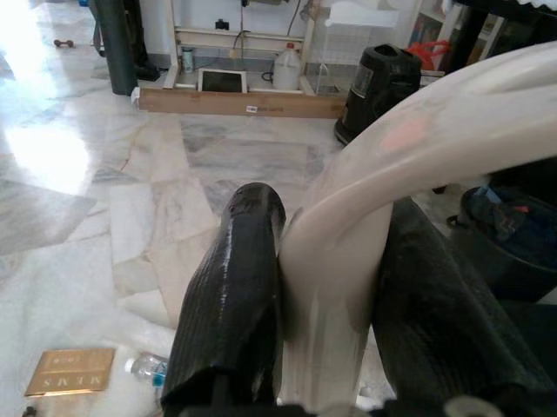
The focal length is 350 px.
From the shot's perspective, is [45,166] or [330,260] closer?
[330,260]

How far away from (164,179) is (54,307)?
547 mm

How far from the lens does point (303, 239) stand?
0.06m

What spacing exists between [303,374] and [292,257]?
38mm

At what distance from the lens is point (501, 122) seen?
0.265 feet

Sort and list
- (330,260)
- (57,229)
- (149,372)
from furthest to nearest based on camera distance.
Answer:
(57,229), (149,372), (330,260)

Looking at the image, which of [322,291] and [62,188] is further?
[62,188]

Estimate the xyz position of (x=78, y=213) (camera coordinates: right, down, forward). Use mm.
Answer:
(-604, 33, 1063)

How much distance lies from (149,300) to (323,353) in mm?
869

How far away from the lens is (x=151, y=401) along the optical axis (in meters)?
0.67

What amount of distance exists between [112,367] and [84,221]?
48.6 centimetres

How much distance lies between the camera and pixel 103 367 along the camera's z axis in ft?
2.33

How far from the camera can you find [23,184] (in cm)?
114.0

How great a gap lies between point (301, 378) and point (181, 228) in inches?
40.01

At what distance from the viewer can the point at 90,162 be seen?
50.10 inches

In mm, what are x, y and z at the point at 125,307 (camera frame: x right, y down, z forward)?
(-365, 251, 838)

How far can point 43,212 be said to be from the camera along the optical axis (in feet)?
3.45

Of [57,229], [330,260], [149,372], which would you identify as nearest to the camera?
[330,260]

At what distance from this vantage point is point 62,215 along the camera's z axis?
3.443 ft

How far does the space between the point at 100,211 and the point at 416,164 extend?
1.15m

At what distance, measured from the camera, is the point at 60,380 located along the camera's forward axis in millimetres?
679

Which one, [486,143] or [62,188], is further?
[62,188]

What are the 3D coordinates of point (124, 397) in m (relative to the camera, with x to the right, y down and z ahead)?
(-0.298, 0.377, 0.676)
